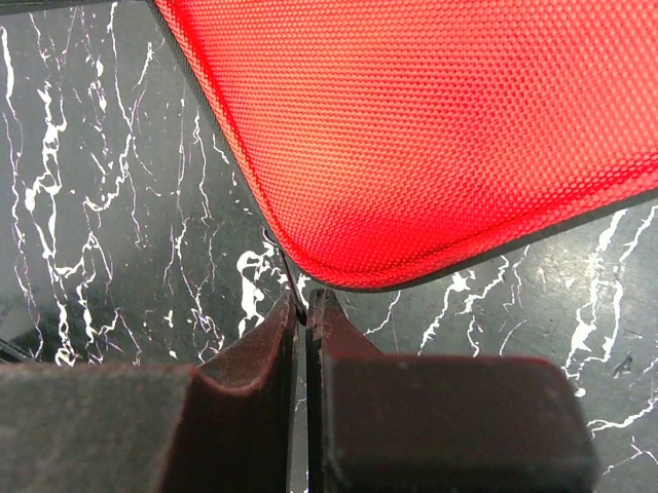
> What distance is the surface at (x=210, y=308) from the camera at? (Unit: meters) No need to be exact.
0.30 meters
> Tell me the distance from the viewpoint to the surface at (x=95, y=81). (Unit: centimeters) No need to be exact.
27 centimeters
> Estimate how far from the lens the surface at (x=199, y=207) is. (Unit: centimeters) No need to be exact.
27 centimeters
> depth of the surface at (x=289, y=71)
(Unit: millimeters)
112 millimeters
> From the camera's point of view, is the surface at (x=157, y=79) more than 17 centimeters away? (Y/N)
Y
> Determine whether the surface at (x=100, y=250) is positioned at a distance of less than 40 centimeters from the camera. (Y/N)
Y
